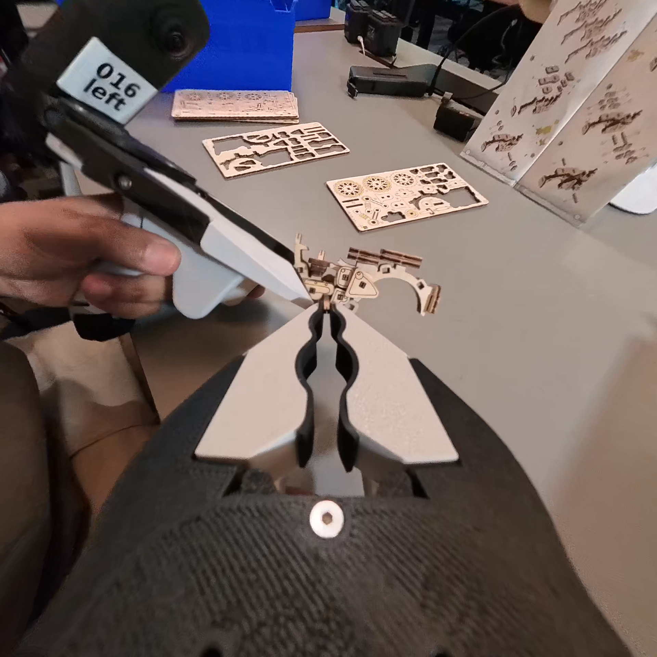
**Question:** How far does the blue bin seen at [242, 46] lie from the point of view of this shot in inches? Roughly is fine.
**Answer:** approximately 15 inches

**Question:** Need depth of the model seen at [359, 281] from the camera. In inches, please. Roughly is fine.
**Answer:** approximately 6 inches

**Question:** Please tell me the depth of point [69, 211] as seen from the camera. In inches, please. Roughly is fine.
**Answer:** approximately 6 inches

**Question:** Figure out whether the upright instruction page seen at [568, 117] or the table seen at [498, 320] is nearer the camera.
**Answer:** the table

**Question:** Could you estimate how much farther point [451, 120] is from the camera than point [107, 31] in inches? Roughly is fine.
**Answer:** approximately 10 inches

